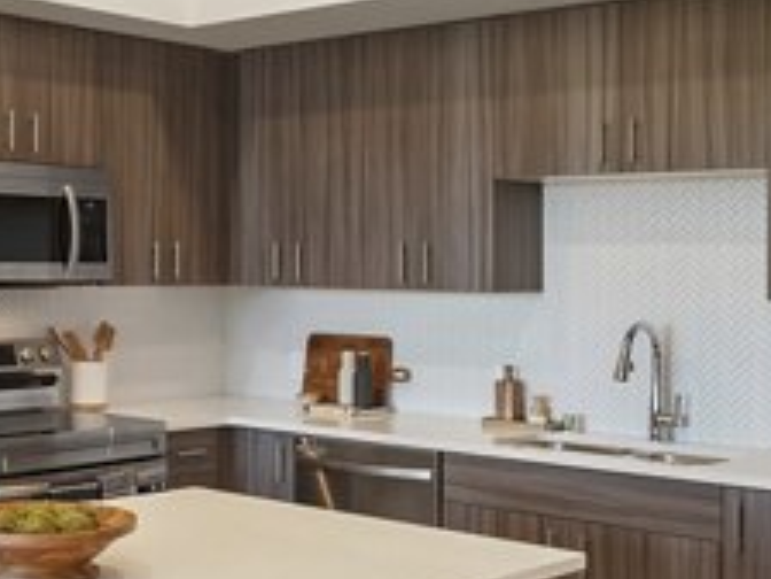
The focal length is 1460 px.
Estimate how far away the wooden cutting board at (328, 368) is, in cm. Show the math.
Edges: (302, 369), (395, 369)
Actual size ~ 35.2 cm
Apparent size = 395 - 302 = 93 px
Distance = focal length * actual size / apparent size = 1460 * 35.2 / 93 = 552.6 cm
